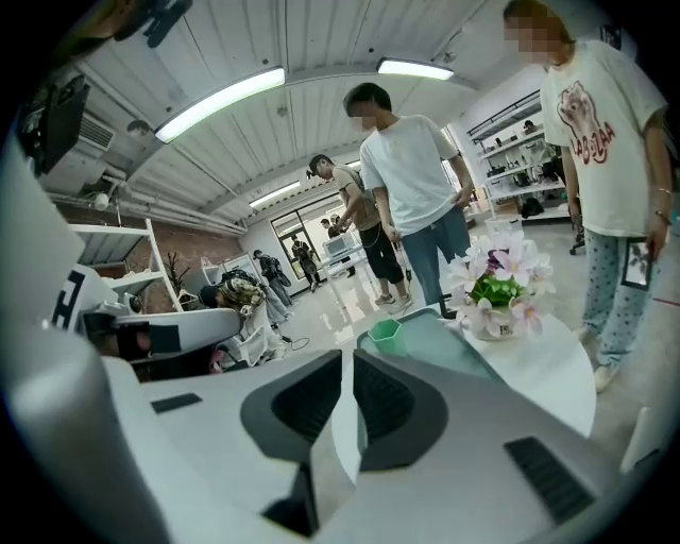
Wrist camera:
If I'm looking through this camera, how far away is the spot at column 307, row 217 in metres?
About 4.64 meters.
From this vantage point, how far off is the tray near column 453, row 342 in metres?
About 0.29 meters.
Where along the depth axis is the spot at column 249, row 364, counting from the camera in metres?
That's 1.16 meters.
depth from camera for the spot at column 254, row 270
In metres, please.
I'd estimate 2.41 meters.
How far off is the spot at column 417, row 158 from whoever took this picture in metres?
It's roughly 0.60 meters from the lens.
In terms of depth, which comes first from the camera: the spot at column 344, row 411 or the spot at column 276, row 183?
The spot at column 344, row 411, I think.
